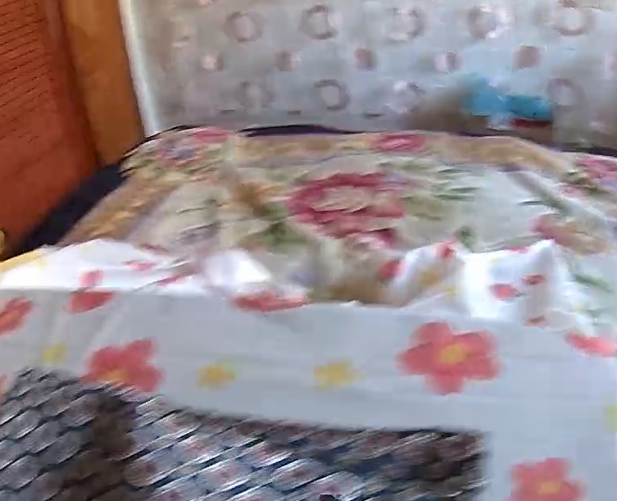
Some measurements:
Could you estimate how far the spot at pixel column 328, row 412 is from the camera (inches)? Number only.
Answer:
10.4
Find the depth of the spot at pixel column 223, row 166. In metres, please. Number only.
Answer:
1.234
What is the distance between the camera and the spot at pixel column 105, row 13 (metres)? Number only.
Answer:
1.856
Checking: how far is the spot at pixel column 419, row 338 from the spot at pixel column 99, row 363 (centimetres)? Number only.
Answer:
21.9
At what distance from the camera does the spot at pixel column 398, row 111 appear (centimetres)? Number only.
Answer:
185.1
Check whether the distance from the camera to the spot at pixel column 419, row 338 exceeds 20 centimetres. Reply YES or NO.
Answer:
YES
